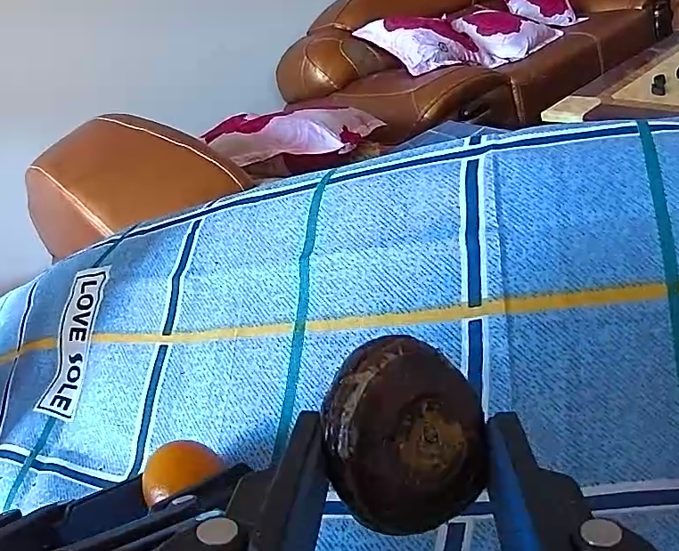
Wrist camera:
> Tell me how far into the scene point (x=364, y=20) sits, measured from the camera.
approximately 224.0 centimeters
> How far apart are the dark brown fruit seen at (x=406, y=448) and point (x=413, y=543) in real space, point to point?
approximately 7.6 centimeters
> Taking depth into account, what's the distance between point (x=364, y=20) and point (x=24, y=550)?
approximately 243.1 centimeters
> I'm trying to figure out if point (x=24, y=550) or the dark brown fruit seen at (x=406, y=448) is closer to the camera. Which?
the dark brown fruit seen at (x=406, y=448)
